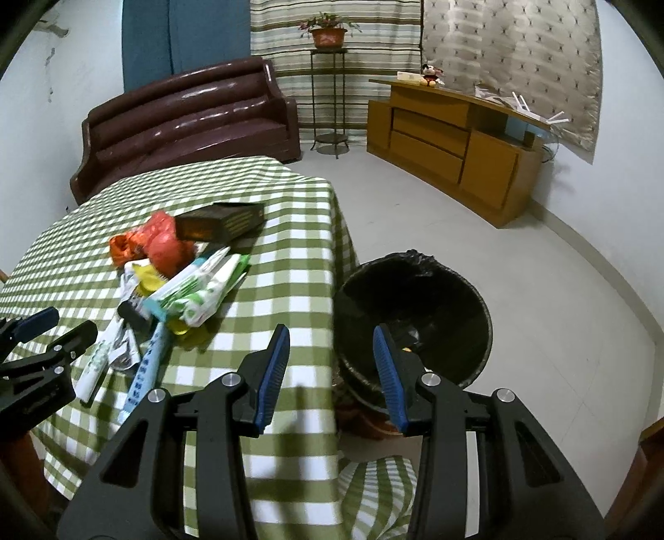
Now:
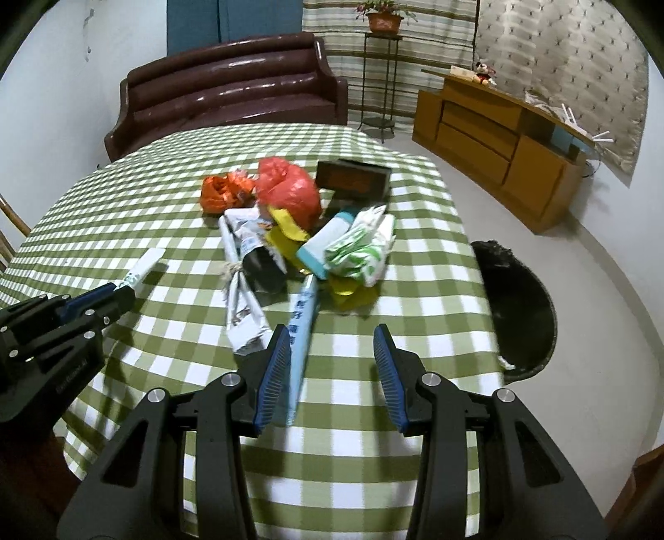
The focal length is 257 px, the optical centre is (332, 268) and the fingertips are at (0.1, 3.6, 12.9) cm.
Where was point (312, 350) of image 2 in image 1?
[163, 378]
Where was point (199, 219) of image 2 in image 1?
[114, 271]
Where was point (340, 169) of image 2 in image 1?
[189, 220]
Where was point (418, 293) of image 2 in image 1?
[251, 328]
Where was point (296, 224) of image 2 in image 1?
[161, 275]
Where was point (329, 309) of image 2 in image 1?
[178, 345]
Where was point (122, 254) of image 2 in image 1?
[66, 304]
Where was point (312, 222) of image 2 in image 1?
[179, 270]
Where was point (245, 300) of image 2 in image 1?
[124, 340]
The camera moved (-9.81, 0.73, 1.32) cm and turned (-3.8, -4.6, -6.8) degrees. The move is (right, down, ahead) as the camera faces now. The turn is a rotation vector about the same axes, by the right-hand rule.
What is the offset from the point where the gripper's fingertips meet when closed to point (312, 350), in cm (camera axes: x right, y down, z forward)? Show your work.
Match in image 1: (163, 378)
Lens distortion: too large to triangulate
Depth by eye ≈ 13.1 cm
Right of the camera = (x − centre x) × depth ÷ focal length = (312 − 332) × 13.1 ÷ 257 = -1.0 cm
Down from the camera = (y − centre y) × depth ÷ focal length = (350 − 268) × 13.1 ÷ 257 = 4.2 cm
From the fingertips = (right, down, depth) − fingertips = (-1.0, 4.2, 13.1) − (0.1, 3.6, 12.9) = (-1.1, 0.6, 0.2) cm
Between the fingers? yes
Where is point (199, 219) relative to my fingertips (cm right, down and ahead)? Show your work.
Match in image 1: (114, 271)
Lens distortion: too large to triangulate
Depth by eye ≈ 21.4 cm
Right of the camera ≈ -12.4 cm
Down from the camera ≈ -4.6 cm
From the fingertips = (right, down, depth) − fingertips = (-12.4, -4.6, 21.4) − (0.1, 3.6, 12.9) = (-12.5, -8.2, 8.5) cm
Between the fingers? no
